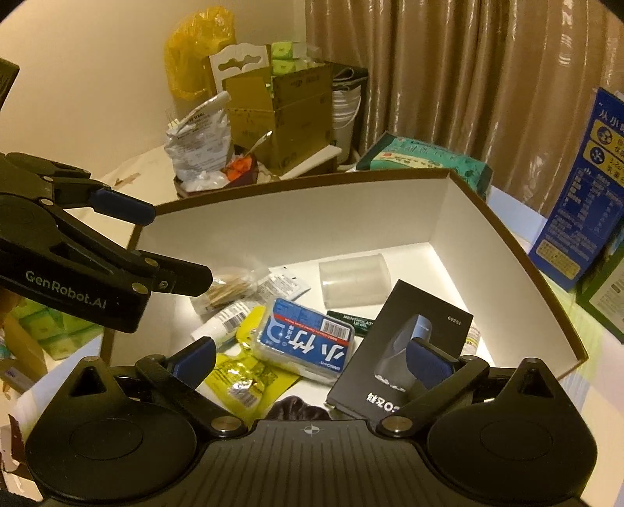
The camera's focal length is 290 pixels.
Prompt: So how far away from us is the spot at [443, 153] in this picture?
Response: ~464 mm

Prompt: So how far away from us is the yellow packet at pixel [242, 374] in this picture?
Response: ~258 mm

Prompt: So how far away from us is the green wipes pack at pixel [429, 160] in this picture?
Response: ~450 mm

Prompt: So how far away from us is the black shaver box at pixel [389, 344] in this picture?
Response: ~222 mm

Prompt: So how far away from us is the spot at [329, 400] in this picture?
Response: ~199 mm

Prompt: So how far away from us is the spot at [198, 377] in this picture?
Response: ~101 mm

